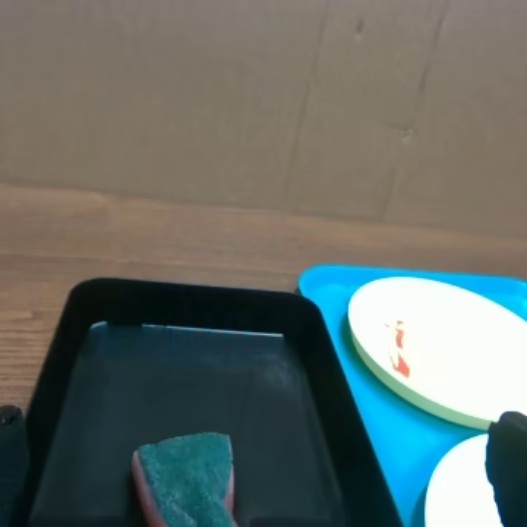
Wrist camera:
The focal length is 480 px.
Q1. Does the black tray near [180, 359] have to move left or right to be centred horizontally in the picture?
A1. right

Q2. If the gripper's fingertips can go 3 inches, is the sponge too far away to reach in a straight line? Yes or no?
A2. yes

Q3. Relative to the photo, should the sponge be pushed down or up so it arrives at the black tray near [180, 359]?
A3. up

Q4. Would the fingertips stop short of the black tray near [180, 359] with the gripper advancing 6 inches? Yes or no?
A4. yes

